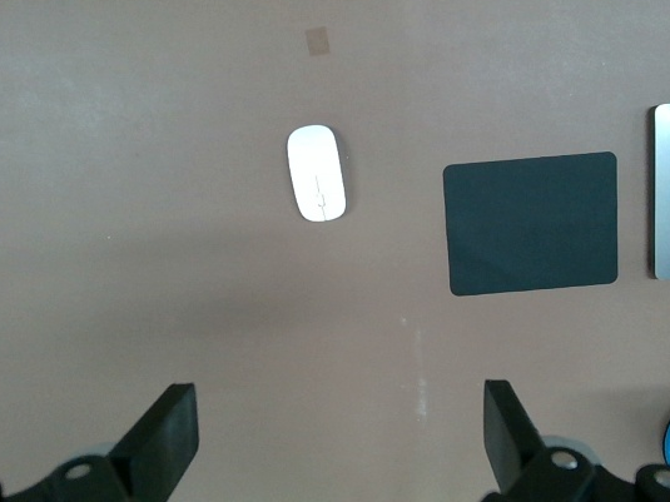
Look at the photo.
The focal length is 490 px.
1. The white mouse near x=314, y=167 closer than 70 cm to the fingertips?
yes
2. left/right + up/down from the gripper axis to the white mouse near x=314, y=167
5.8 cm to the left and 7.3 cm up
